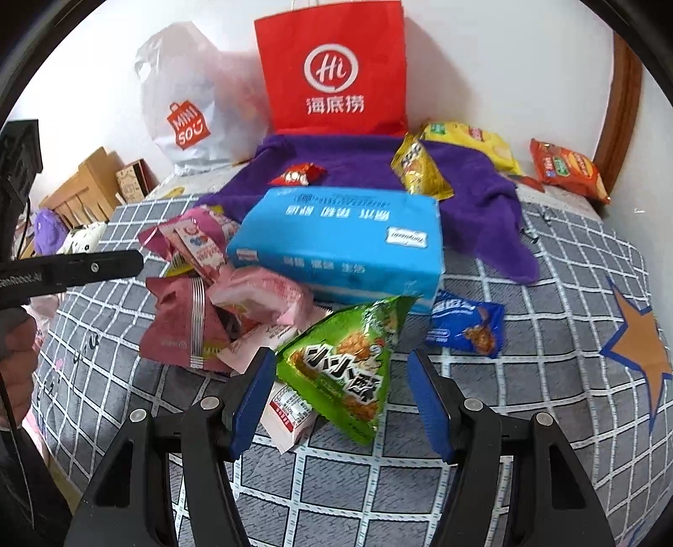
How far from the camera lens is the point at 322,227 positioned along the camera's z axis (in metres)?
0.18

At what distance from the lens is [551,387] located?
0.458 ft

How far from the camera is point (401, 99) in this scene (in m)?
0.31

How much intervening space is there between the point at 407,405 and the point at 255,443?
9.9 cm

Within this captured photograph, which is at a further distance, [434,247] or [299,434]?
[434,247]

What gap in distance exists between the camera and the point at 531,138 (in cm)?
36.1

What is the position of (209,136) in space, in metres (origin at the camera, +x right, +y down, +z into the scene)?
(-0.236, -0.268, 0.363)

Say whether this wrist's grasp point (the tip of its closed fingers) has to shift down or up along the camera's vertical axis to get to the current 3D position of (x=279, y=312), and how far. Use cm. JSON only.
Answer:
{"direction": "up", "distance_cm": 2.0}

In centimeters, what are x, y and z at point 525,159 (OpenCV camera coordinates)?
(39.0, -26.9, 39.9)

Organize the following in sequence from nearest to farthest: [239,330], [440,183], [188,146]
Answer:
[239,330] < [440,183] < [188,146]

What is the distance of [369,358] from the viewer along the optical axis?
0.12m

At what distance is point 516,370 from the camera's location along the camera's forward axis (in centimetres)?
15.4

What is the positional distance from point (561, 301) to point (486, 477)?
22.2cm

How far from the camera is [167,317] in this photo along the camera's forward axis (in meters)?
0.15

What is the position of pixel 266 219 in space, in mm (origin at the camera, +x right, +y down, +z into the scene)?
(-59, -52, 191)

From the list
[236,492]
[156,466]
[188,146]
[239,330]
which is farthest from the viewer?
[188,146]

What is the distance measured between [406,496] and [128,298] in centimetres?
32.8

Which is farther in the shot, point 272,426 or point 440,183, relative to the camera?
point 440,183

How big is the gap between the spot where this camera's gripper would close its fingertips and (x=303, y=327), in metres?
0.04

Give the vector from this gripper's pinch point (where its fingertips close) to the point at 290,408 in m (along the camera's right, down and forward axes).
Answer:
(-0.030, 0.033, 0.006)

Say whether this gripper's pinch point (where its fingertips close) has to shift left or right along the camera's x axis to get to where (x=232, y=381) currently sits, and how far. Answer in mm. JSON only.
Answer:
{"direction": "left", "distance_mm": 42}

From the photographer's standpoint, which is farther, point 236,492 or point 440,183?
point 440,183

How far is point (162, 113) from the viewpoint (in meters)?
0.32

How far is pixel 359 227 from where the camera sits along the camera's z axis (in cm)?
17.5

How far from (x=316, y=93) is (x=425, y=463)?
18.48 inches

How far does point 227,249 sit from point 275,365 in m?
0.11

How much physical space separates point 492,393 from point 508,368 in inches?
0.98
